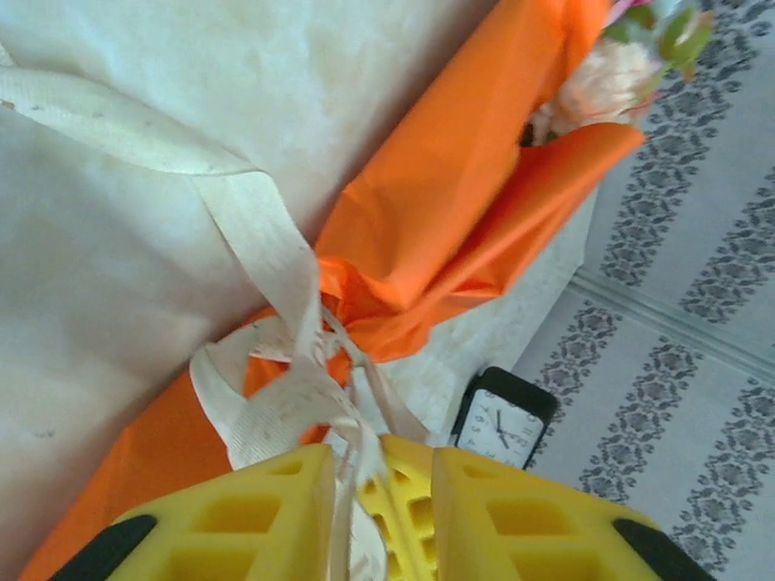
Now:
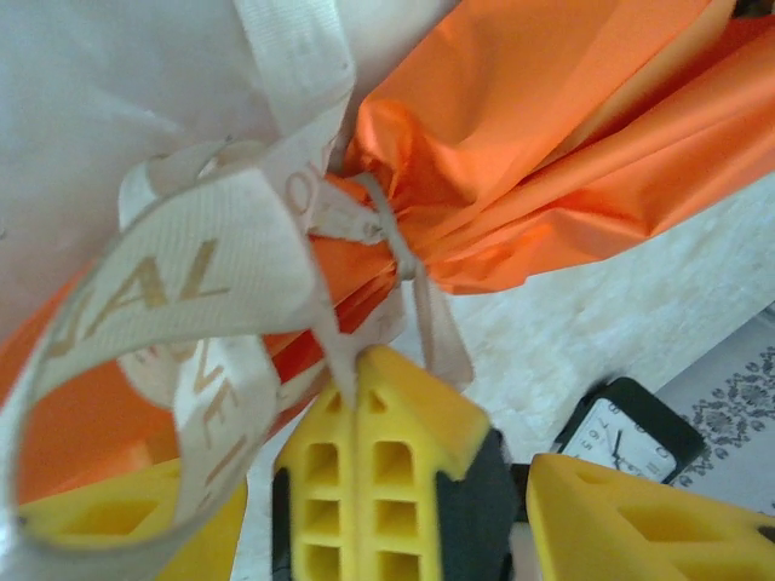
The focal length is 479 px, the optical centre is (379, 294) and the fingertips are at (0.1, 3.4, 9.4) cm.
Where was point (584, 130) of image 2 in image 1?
[455, 248]
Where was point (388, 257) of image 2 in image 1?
[345, 356]
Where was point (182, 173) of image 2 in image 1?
[234, 354]
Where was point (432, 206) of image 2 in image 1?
[370, 318]
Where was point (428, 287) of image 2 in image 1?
[375, 369]
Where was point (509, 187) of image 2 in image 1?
[418, 295]
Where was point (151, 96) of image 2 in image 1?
[161, 294]
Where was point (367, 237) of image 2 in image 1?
[333, 352]
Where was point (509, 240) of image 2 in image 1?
[419, 321]
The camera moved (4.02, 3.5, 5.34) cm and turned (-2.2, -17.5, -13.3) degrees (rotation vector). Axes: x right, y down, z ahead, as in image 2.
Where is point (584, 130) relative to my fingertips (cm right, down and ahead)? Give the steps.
Same point in image 1: (455, 248)
Lens distortion: small
Without the rotation = (455, 248) rotated by (2.2, 17.5, 13.3) degrees = (630, 263)
Disparity in y = 263 - 130 = 133 px
Pixels from centre = 263 - 294 = -31 px
Depth = (focal length * move down - pixels from centre * move ahead) / disparity = (479 * 3.5 - (-31) * 5.34) / 133 = (1676.5 - (-165.54)) / 133 = 1842.04 / 133 = 13.8 cm
Right of the camera = (x - centre x) * depth / focal length = (584 - 379) * 13.8 / 479 = 5.9 cm
Down from the camera = (y - centre y) * depth / focal length = (130 - 294) * 13.8 / 479 = -4.7 cm
From the fingertips = (right, down, depth) - fingertips = (5.9, -4.7, 13.8) - (0.1, 3.4, 9.4) = (5.8, -8.1, 4.4) cm
If I closed now, would that point be between the fingertips? no
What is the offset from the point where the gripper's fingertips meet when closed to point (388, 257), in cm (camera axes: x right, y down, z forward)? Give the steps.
Same point in image 1: (345, 356)
Lens distortion: small
Without the rotation = (345, 356) rotated by (2.2, 17.5, 13.3) degrees = (480, 346)
Disparity in x = 480 - 388 = 92 px
Pixels from centre = 480 - 379 = 101 px
Depth = (focal length * move right - pixels from centre * move ahead) / disparity = (479 * 4.02 - 101 * 5.34) / 92 = (1925.58 - 539.34) / 92 = 1386.24 / 92 = 15.1 cm
Right of the camera = (x - centre x) * depth / focal length = (388 - 379) * 15.1 / 479 = 0.3 cm
Down from the camera = (y - centre y) * depth / focal length = (257 - 294) * 15.1 / 479 = -1.2 cm
From the fingertips = (right, down, depth) - fingertips = (0.3, -1.2, 15.1) - (0.1, 3.4, 9.4) = (0.2, -4.6, 5.7) cm
If I closed now, would that point be between the fingertips? no
